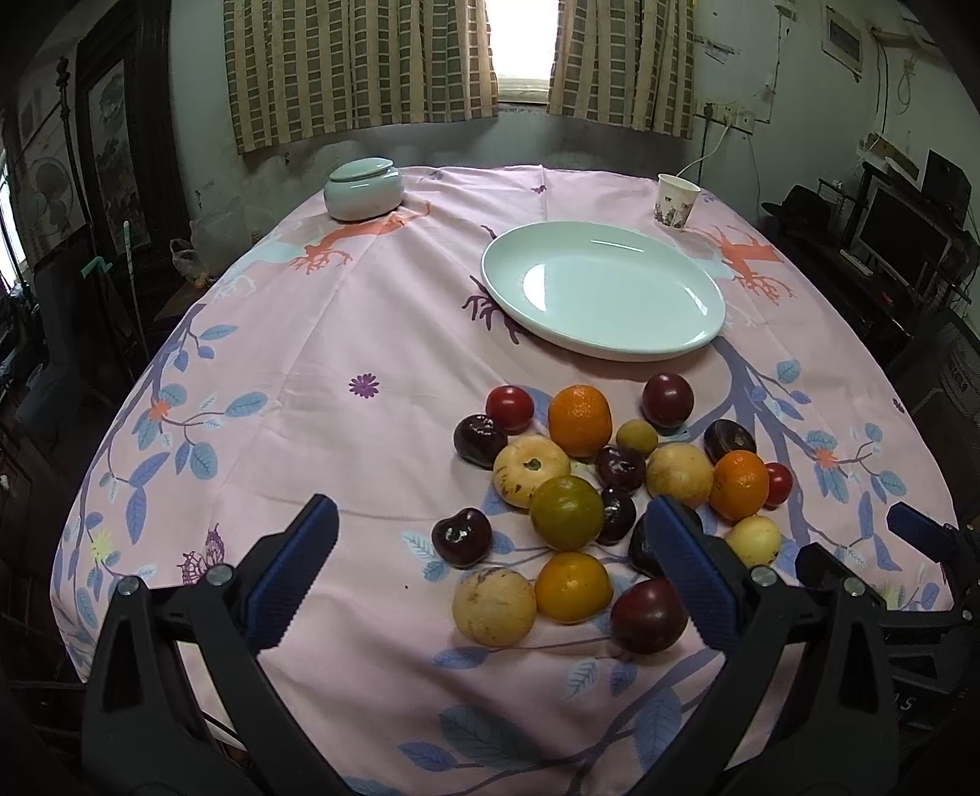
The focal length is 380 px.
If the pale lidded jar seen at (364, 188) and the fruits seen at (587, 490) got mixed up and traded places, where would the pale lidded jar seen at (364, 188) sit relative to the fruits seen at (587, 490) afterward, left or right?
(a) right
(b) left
a

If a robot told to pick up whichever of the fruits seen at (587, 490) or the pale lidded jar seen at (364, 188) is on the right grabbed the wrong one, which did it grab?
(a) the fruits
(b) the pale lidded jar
b

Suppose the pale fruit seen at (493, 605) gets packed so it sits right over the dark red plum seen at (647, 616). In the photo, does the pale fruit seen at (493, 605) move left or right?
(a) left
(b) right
b

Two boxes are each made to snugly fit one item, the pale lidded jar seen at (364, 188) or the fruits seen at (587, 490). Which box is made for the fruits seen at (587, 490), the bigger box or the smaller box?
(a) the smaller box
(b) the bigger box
a

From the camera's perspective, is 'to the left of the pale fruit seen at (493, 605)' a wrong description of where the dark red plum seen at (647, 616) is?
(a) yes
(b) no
a

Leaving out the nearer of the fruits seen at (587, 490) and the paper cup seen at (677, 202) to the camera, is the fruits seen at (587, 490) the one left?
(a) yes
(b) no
b

